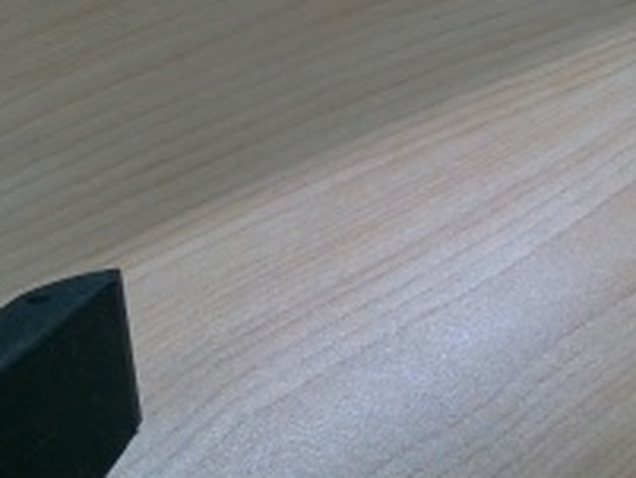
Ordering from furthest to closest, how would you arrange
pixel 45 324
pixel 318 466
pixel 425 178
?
pixel 425 178, pixel 318 466, pixel 45 324

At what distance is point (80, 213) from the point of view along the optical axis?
0.19 m

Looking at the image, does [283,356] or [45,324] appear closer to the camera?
[45,324]

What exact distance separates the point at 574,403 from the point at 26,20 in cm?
22.1

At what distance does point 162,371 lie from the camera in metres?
0.15

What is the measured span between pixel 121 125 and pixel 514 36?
0.14 m

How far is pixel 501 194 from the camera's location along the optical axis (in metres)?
0.18

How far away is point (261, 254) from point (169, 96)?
0.07 meters

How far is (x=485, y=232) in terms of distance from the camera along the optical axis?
0.18 metres

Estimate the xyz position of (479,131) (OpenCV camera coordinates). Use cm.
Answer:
(4.9, -3.2, 20.3)

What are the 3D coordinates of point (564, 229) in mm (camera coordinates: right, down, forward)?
(65, -3, 176)

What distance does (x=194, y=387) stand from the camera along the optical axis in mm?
150

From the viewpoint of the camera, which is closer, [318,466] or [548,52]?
[318,466]

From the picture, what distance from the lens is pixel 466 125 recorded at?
20.6cm

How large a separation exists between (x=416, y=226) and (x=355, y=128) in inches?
1.71

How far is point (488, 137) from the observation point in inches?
7.94

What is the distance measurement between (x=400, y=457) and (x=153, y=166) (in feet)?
0.36

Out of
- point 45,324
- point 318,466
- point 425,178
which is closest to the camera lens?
point 45,324

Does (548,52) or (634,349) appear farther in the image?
(548,52)

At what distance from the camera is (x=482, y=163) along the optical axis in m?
0.19

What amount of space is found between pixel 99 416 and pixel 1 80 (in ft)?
0.56

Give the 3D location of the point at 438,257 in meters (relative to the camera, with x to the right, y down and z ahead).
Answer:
(0.031, 0.005, 0.171)

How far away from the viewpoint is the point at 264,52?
0.771 feet
